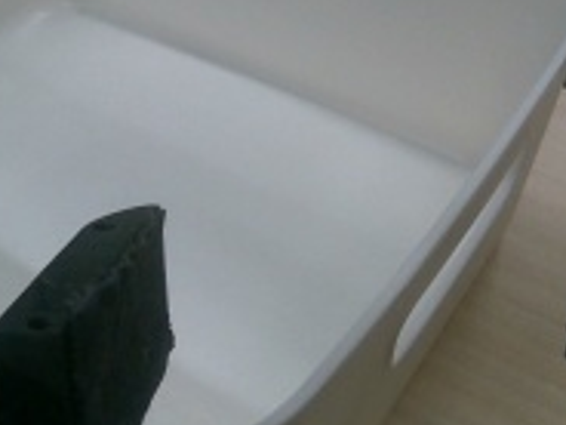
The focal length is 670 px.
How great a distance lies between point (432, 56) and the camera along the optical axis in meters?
0.248

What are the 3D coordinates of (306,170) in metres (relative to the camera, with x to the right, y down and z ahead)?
(0.010, -0.017, 0.272)

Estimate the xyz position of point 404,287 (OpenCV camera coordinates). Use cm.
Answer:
(1.9, 1.1, 10.1)

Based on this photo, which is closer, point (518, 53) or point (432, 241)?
point (432, 241)

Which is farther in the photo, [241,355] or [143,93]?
[143,93]

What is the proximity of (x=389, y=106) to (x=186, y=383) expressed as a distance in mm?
138

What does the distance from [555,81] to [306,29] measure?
13.7 centimetres

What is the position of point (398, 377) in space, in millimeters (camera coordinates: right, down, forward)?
(30, 42, 171)

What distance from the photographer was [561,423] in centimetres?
19.6

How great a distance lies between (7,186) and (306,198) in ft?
0.394

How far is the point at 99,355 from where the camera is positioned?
0.072 meters

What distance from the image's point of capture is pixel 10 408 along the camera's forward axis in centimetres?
6.6

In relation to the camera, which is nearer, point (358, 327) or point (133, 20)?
point (358, 327)

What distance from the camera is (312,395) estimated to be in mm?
105

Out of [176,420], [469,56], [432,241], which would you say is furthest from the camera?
[469,56]

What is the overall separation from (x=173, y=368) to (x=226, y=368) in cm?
1.7

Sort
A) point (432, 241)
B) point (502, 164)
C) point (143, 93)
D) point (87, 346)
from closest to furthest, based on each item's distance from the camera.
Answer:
1. point (87, 346)
2. point (432, 241)
3. point (502, 164)
4. point (143, 93)

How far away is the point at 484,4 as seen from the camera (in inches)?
8.80

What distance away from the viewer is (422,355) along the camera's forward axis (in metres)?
0.199

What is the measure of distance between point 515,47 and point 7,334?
0.202 m

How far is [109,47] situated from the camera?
0.332m

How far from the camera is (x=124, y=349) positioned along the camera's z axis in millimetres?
79

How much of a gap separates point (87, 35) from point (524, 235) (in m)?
0.232
